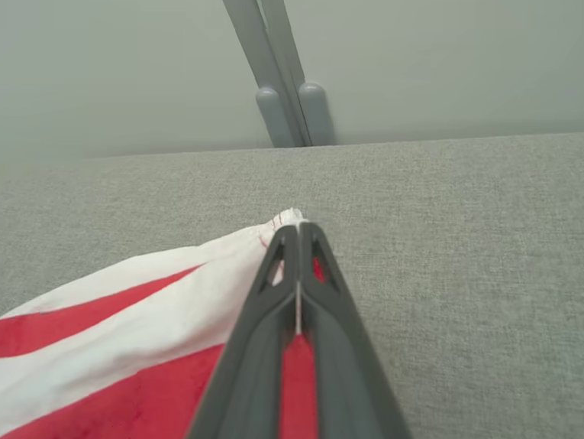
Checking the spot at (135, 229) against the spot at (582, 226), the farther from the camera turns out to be the spot at (135, 229).
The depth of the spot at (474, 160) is 242 mm.
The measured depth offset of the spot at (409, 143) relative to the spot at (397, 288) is 72 mm.
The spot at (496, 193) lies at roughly 220 mm from the camera.
